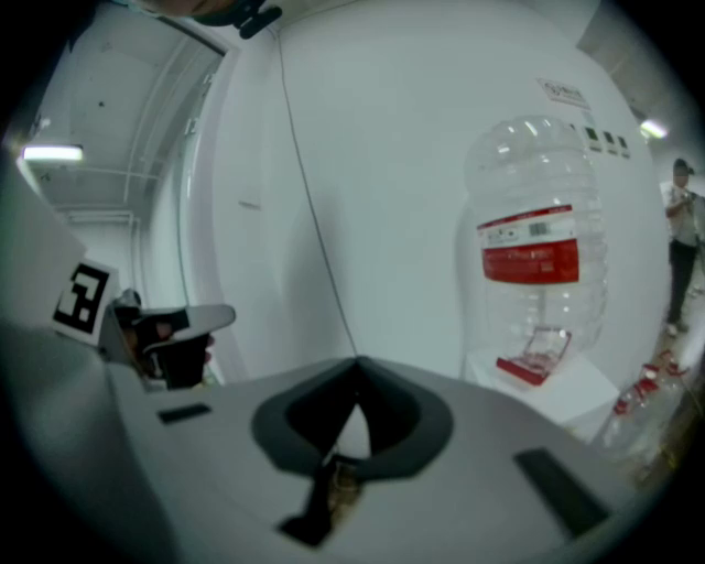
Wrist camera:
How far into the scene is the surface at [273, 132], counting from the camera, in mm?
514 mm
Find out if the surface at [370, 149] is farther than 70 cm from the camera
no
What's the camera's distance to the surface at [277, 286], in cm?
59.2 cm
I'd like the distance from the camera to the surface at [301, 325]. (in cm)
57.4 cm
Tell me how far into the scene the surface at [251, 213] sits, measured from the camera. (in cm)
53.0 cm
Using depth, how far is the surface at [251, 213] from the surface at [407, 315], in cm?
63.3 cm
